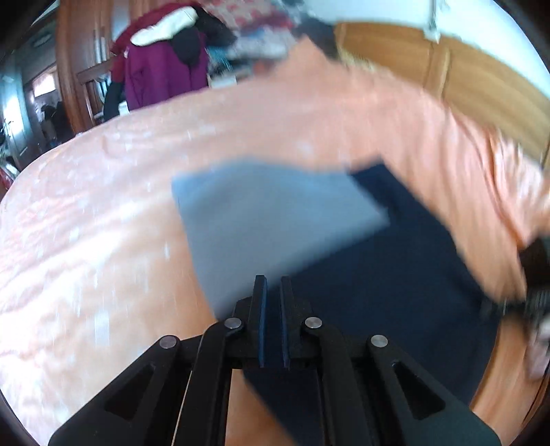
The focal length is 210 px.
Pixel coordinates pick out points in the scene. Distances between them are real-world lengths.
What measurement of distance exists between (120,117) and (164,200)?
757 mm

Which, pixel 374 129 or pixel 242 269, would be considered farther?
pixel 374 129

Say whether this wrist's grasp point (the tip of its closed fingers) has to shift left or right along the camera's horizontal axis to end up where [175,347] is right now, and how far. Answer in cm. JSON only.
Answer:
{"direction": "left", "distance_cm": 3.0}

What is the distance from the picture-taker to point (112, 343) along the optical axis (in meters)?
0.133

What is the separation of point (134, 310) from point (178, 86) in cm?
130.3

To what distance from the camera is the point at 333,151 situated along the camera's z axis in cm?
33.2

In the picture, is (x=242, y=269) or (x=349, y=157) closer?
(x=242, y=269)

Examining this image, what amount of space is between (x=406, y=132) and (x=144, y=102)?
1305 mm

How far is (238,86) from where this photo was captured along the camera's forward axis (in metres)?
0.784

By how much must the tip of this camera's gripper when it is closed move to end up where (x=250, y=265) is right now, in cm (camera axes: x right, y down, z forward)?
(-1.7, -0.7, 3.2)

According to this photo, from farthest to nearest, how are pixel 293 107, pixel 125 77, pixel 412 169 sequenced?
pixel 125 77 > pixel 293 107 > pixel 412 169

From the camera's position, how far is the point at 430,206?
9.08 inches

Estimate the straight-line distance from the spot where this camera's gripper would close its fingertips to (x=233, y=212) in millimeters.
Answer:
91

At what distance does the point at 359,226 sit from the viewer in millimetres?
184

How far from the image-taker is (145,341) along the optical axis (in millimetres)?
142

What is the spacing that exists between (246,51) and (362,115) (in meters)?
1.068

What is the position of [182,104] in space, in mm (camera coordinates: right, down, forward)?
(-329, -457, 625)

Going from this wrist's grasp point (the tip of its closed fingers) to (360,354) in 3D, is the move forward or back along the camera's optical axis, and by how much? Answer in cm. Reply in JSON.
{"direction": "back", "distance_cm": 7.7}

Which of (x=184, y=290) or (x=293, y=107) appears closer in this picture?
(x=184, y=290)

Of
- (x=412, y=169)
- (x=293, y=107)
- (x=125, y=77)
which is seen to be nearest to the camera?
(x=412, y=169)

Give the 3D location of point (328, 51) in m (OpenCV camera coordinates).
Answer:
(0.341, -1.095, 0.927)

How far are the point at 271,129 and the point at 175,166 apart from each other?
0.205 m

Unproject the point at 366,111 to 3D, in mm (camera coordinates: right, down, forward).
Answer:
(256, -322, 475)

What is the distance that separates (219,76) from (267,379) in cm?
146.1

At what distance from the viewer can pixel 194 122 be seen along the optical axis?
17.97 inches

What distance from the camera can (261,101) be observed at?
564 mm

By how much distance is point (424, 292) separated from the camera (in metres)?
0.140
